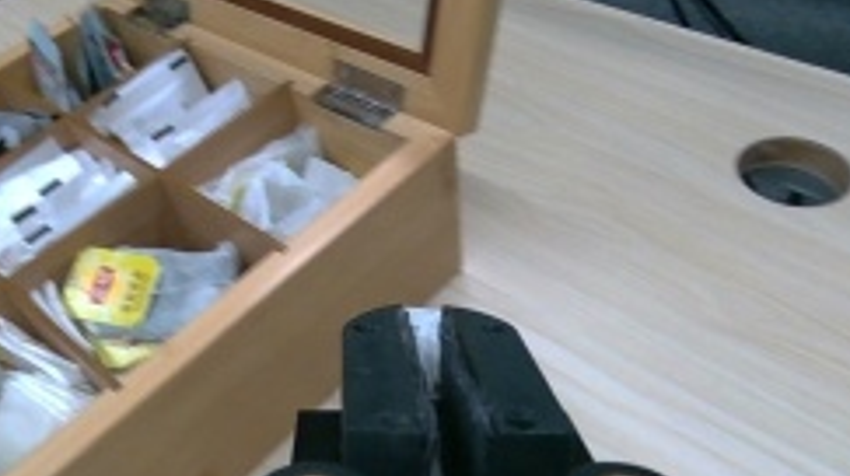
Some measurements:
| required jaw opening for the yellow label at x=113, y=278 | 3 centimeters |
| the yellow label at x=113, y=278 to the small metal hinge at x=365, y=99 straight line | 12 centimeters |
